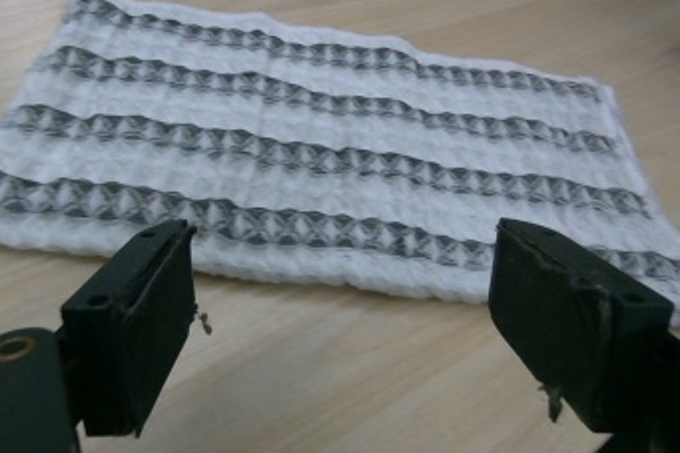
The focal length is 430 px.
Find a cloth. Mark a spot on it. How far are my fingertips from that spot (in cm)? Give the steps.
Where the fingertips would meet: pixel (346, 242), depth ≈ 11.4 cm
Cloth: pixel (345, 148), depth ≈ 17.2 cm
Ahead = object depth - fingertip depth = 17.2 - 11.4 = 5.8 cm
Right of the fingertips ≈ 0.5 cm
Down from the fingertips ≈ -3.3 cm
Distance = √(ahead² + right² + down²) = √(5.8² + 0.5² + (-3.3)²) = 6.7 cm
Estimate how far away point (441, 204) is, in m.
0.165
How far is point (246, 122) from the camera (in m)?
0.173
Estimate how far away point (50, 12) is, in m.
0.204
